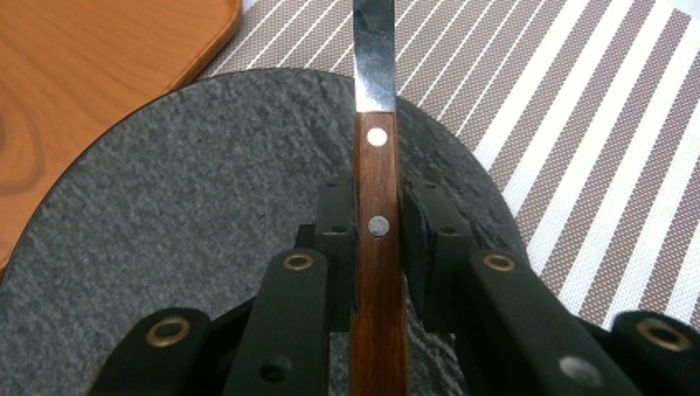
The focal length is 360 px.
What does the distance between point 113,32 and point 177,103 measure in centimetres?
7.7

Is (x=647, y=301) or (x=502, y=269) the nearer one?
(x=502, y=269)

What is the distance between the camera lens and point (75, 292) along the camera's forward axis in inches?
5.68

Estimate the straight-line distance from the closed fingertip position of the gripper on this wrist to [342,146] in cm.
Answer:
6.5

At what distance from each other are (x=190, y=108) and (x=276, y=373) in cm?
14.7

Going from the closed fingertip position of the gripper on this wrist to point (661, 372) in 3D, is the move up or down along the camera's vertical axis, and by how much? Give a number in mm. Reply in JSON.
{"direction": "down", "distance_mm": 18}

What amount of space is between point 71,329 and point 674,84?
0.321 meters

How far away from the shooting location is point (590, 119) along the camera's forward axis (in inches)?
7.63

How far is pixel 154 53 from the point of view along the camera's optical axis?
19.3 centimetres

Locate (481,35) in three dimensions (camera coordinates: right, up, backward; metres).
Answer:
(0.077, 0.095, -0.208)

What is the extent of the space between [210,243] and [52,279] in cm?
6.2

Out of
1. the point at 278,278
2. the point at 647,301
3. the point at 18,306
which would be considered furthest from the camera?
the point at 647,301

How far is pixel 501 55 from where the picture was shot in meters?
0.204

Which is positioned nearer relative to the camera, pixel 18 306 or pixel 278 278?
pixel 278 278

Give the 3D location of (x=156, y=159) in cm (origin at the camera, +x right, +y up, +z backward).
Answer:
(-8.7, 1.7, -16.1)

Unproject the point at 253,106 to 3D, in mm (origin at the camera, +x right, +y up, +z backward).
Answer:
(-45, 43, -168)

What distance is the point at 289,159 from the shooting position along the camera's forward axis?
168mm

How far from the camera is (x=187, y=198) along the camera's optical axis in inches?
6.35

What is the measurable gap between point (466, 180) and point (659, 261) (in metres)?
0.109

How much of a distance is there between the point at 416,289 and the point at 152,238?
0.125 meters

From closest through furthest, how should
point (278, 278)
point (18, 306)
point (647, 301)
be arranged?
point (278, 278) < point (18, 306) < point (647, 301)

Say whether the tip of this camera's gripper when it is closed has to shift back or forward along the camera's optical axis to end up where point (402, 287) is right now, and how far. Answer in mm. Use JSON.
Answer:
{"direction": "back", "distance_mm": 21}

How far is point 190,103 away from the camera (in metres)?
0.165

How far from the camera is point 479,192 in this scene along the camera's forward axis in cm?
15.8

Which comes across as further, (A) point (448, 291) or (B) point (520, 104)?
(B) point (520, 104)

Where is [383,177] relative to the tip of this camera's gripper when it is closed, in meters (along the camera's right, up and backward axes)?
(0.000, 0.012, 0.015)

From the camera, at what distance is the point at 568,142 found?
19.0 cm
